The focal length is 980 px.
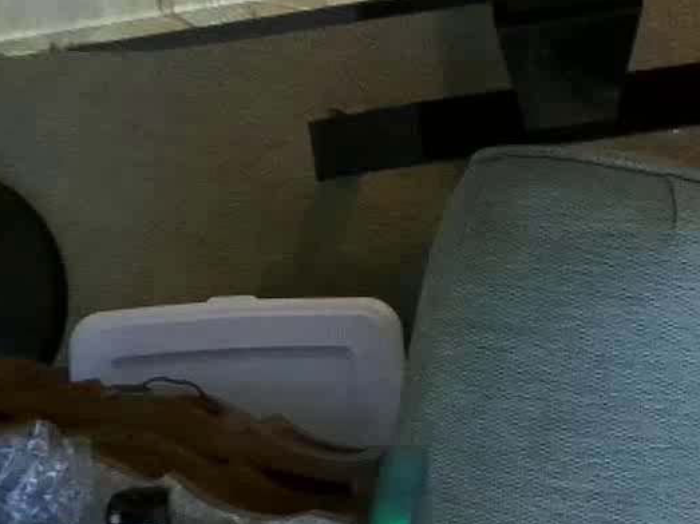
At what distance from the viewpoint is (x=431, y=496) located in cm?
60.0

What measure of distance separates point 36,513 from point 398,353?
1.575 feet

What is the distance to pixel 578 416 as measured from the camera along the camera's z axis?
568mm

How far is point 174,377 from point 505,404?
0.70 metres

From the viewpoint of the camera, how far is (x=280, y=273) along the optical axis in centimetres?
133.1

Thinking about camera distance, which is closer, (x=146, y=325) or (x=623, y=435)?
(x=623, y=435)

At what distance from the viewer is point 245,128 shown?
1.35 meters

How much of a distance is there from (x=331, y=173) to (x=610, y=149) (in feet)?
1.13

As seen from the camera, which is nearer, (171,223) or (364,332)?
(364,332)

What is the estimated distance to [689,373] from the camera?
563mm

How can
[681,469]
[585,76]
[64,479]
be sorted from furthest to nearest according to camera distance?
[585,76] → [64,479] → [681,469]

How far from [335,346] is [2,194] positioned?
1.790 ft

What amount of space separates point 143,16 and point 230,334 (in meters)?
0.70

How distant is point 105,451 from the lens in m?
0.80

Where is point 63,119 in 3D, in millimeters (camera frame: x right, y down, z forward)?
(-371, -185, 1412)

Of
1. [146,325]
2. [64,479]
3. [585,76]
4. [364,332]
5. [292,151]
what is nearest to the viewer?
[64,479]

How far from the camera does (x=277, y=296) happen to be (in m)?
1.33

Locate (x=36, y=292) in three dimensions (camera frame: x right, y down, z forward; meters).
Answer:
(-0.409, 0.044, 1.401)

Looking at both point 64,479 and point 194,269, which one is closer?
point 64,479

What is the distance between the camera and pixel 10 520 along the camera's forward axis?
760 millimetres

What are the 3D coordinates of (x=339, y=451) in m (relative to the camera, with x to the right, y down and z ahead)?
(-0.010, 0.180, 0.937)

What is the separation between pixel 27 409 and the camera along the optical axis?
0.92 m

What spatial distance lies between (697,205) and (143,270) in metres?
0.93
